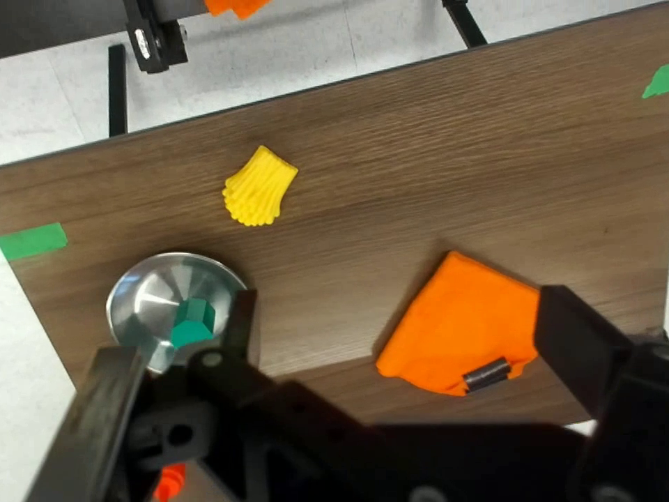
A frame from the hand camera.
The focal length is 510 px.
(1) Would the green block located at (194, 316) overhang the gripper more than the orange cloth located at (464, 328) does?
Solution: no
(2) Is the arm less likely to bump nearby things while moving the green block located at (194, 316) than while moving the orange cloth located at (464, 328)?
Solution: yes
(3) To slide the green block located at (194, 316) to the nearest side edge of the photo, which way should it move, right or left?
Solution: left
